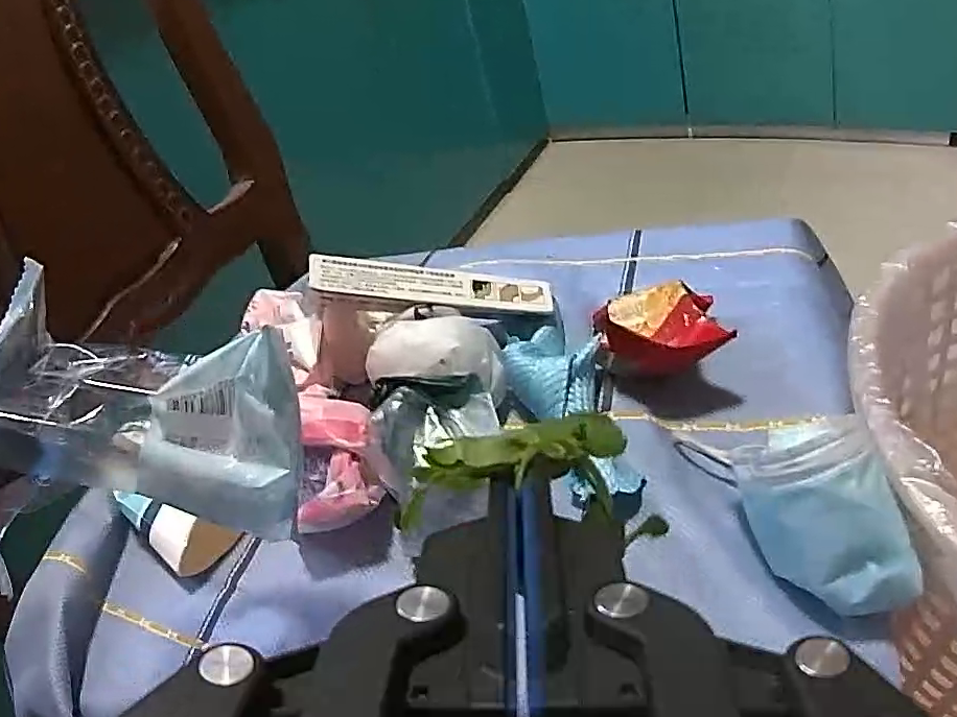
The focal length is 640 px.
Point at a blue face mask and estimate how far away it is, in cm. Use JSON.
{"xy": [823, 524], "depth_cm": 19.0}
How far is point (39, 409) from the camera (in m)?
0.133
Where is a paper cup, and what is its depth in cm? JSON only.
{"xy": [186, 540], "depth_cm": 26.0}
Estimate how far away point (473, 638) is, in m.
0.073
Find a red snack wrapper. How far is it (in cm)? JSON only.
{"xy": [661, 326], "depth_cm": 31.9}
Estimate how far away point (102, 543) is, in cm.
28.2
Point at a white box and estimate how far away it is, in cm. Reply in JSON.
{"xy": [426, 284], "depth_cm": 32.0}
